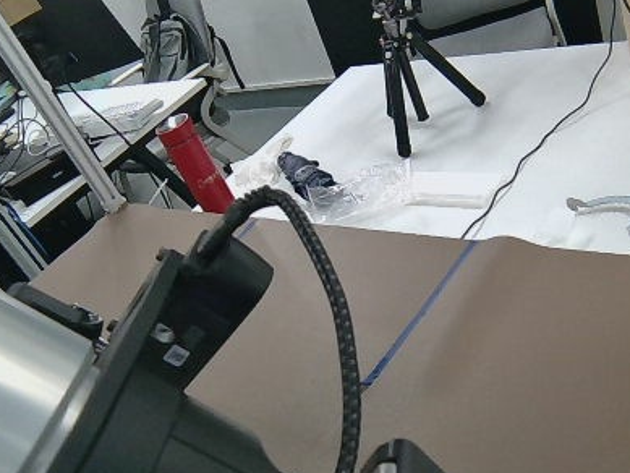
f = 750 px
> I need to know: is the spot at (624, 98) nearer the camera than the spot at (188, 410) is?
no
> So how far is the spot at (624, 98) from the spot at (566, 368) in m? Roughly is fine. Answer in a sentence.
A straight line from the spot at (624, 98) to the spot at (566, 368) would be 0.7 m long.
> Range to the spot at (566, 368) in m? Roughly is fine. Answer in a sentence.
From where the picture was taken, the spot at (566, 368) is about 0.7 m away.
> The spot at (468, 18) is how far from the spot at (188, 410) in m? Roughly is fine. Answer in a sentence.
From the spot at (188, 410) to the spot at (468, 18) it is 2.3 m.
